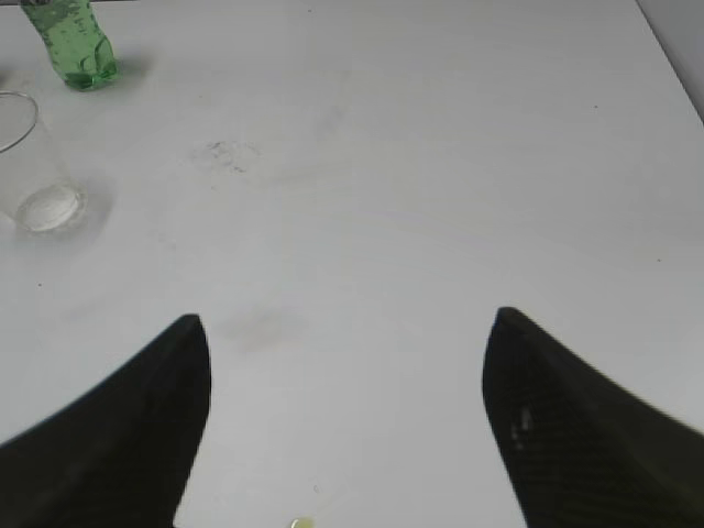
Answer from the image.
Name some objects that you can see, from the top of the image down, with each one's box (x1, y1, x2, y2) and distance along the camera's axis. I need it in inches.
1. green bottle: [20, 0, 118, 90]; 20.8 in
2. clear glass cup: [0, 91, 84, 232]; 16.2 in

